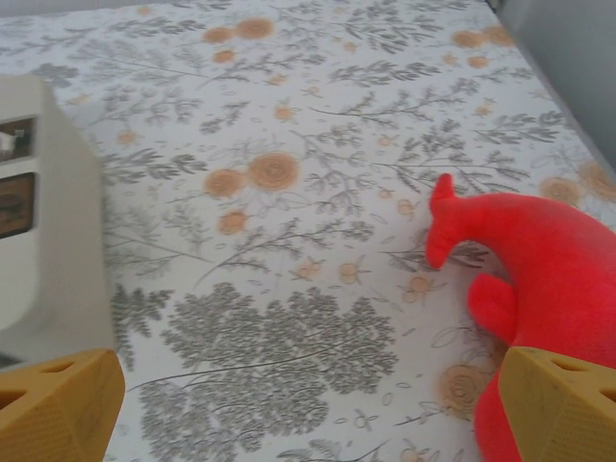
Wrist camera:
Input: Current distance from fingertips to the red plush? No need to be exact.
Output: 16 cm
